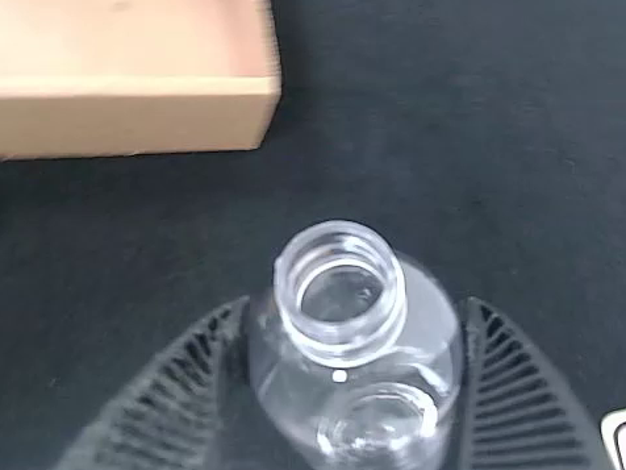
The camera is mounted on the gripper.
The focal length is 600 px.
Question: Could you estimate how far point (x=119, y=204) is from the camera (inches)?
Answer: 9.9 in

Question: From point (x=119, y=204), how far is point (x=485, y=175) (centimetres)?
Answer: 17.2 cm

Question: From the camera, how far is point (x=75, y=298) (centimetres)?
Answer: 23.9 cm

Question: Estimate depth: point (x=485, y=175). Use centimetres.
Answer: 29.3 cm

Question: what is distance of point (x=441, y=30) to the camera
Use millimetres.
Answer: 308 mm

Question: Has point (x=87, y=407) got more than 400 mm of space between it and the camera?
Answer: No

